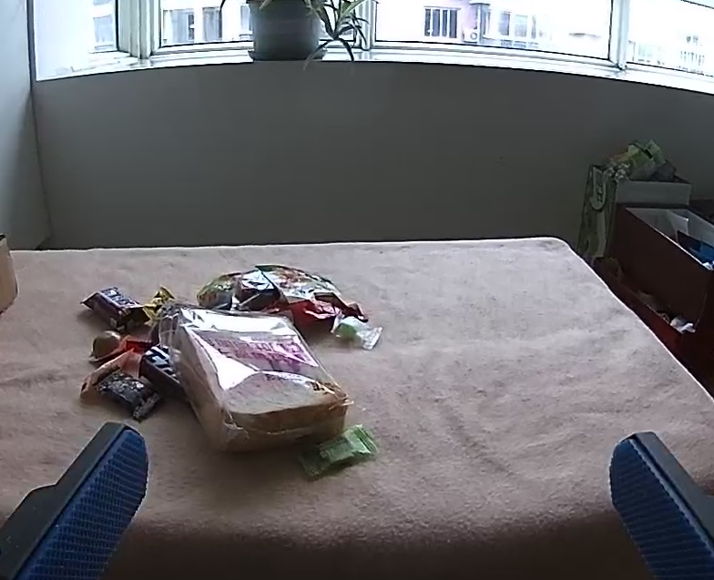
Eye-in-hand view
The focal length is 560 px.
- depth of pixel (473, 86): 0.97 metres
- depth of pixel (438, 217): 1.07 metres
- depth of pixel (606, 355): 0.41 metres
- depth of pixel (262, 81): 0.94 metres
- depth of pixel (416, 506): 0.28 metres
- depth of pixel (328, 422): 0.33 metres
- pixel (644, 462) z-depth: 0.09 metres
- pixel (328, 422) ↔ pixel (416, 506) distance: 0.07 metres
